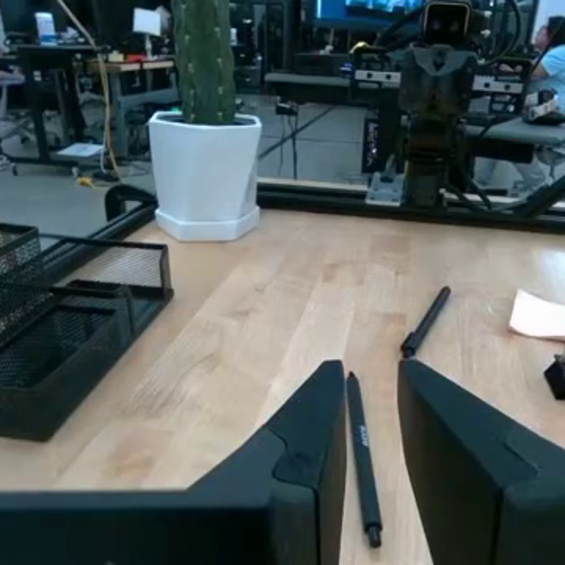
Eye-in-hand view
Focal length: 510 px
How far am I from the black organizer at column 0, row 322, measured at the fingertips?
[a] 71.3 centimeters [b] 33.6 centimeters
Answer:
b
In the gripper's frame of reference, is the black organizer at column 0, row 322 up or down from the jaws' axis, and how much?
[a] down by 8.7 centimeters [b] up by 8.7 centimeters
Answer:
a
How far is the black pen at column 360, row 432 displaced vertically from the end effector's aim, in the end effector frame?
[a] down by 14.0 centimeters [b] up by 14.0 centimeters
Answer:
a
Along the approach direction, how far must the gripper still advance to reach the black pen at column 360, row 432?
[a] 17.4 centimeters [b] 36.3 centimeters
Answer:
a
